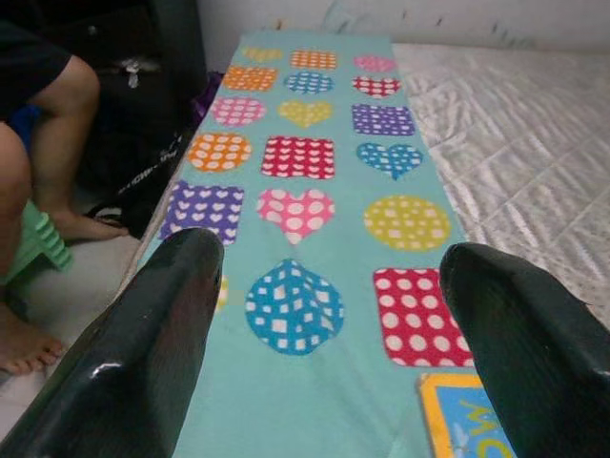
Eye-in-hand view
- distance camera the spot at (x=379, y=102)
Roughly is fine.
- 0.92 meters.
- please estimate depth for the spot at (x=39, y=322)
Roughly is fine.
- 0.91 meters.
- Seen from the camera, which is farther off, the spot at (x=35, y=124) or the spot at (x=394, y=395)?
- The spot at (x=35, y=124).
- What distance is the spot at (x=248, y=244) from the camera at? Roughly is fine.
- 0.55 meters.
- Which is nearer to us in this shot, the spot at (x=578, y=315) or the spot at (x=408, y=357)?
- The spot at (x=578, y=315).
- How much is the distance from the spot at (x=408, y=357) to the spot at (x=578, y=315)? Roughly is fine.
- 0.39 meters.
